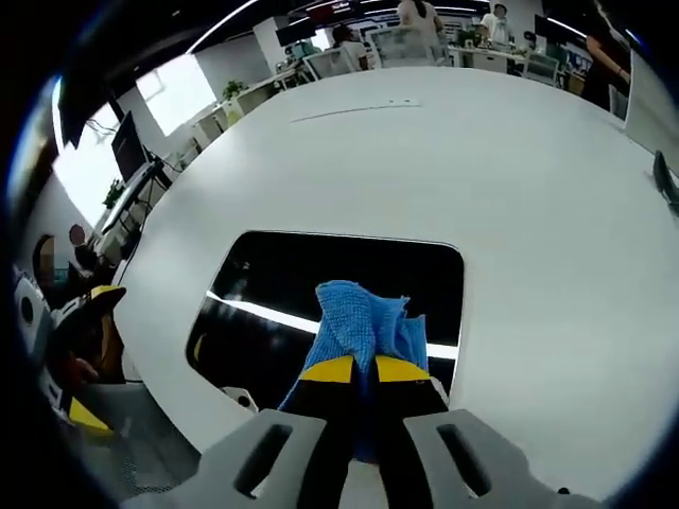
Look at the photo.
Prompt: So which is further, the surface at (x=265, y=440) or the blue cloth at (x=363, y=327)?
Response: the blue cloth at (x=363, y=327)

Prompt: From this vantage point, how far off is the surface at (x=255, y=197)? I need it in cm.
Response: roughly 28.4 cm

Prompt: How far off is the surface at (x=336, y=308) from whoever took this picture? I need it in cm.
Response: roughly 11.8 cm

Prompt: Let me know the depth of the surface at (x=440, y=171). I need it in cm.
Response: roughly 22.0 cm

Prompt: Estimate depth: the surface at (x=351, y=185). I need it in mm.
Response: roughly 240 mm

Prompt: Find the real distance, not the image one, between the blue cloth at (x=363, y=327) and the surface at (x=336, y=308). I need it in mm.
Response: roughly 19 mm

